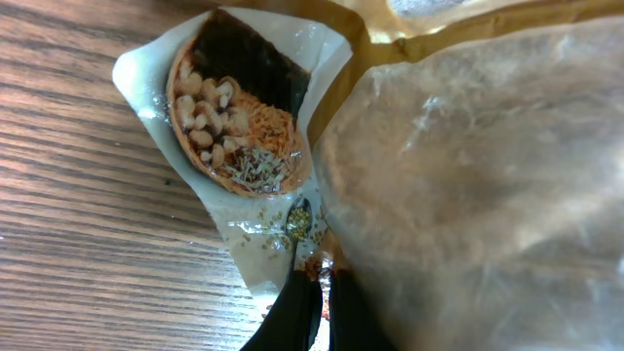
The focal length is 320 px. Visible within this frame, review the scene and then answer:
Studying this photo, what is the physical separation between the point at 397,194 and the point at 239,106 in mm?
47

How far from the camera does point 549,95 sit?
8.2 centimetres

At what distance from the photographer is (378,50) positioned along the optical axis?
78 millimetres

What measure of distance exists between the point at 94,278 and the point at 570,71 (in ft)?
0.488

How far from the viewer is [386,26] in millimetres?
76

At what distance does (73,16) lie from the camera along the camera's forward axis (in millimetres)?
72

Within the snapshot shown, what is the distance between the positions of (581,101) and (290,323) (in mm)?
92

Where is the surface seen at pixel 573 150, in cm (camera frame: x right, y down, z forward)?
(7.1, -0.7, 8.5)

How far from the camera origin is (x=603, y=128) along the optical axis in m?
0.084

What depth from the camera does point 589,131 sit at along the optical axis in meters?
0.084

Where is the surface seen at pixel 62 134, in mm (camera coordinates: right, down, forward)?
(-66, -11, 82)

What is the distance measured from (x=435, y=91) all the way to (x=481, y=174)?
0.085ft

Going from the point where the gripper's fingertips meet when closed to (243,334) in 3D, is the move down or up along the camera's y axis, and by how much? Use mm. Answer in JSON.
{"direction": "down", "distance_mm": 22}

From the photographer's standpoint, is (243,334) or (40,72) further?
(243,334)

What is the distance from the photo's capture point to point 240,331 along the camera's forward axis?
11.0 cm

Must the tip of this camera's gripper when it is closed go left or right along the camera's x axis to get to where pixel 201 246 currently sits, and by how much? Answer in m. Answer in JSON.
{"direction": "left", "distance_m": 0.033}

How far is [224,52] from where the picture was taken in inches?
2.89

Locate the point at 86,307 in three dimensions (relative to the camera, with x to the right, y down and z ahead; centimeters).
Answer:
(-7.4, 4.3, 10.2)

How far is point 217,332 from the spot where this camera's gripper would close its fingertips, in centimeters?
4.1

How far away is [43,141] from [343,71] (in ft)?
0.263

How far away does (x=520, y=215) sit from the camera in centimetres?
8.5

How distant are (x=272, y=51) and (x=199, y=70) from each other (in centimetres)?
1.8

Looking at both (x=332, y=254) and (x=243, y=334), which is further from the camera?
(x=243, y=334)

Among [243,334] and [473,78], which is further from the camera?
[243,334]

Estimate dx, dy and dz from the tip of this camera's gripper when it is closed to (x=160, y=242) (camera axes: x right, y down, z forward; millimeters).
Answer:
(-45, -14, 0)
